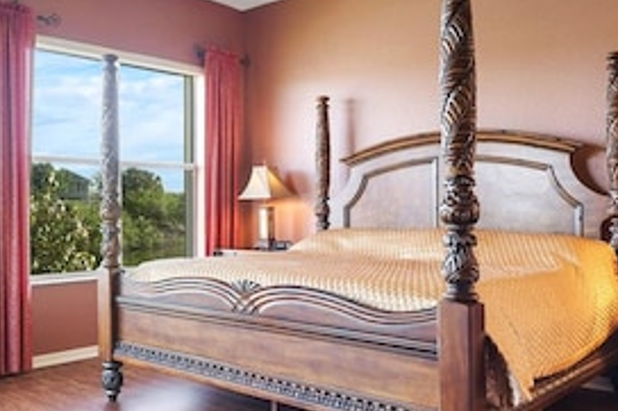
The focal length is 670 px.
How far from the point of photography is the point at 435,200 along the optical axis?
4.95 meters

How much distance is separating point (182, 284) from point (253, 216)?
2704 mm

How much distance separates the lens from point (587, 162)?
181 inches

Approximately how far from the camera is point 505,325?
2797 mm

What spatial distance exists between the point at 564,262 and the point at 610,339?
0.55m

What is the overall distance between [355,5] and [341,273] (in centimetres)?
298

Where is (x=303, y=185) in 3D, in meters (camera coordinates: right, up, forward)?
(-0.09, 0.17, 5.79)

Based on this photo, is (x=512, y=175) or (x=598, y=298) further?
(x=512, y=175)

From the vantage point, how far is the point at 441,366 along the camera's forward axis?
258 centimetres

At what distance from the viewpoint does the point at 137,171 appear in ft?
17.6

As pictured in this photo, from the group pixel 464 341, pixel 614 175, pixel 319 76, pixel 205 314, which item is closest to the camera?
pixel 464 341

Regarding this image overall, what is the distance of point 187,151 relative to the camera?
5.82m

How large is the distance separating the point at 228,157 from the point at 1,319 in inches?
98.6

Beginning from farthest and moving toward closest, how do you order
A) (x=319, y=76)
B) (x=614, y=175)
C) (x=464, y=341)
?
1. (x=319, y=76)
2. (x=614, y=175)
3. (x=464, y=341)

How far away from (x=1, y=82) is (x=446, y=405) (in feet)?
10.5

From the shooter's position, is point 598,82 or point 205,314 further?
point 598,82

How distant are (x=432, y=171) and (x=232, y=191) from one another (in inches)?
69.0

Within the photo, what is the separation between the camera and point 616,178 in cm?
434

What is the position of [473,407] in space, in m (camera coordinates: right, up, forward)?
(0.54, -0.71, 2.54)

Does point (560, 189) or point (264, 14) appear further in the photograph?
point (264, 14)

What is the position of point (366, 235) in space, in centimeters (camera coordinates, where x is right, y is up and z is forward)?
(34, -20, 472)

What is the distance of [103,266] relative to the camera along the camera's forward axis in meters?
3.71

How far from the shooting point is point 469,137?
8.72 feet
